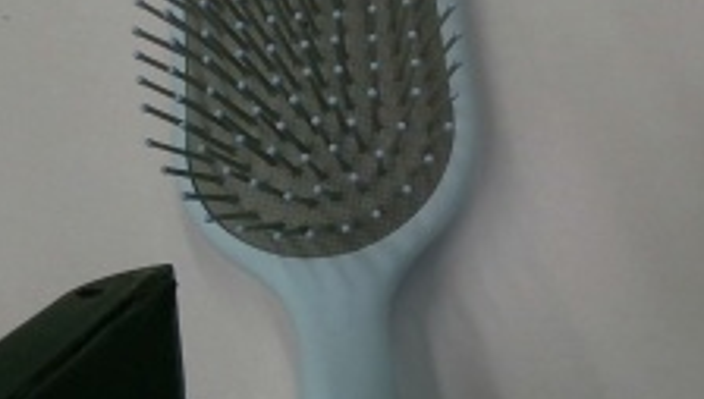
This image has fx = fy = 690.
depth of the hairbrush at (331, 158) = 6.0 in.
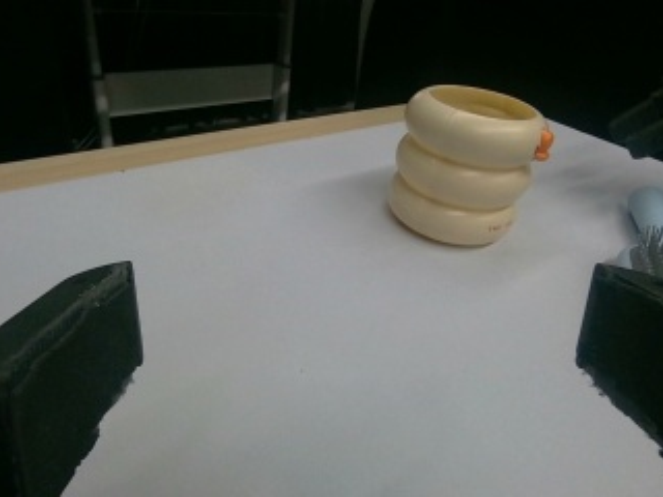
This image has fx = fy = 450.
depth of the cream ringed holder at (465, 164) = 12.2 in.
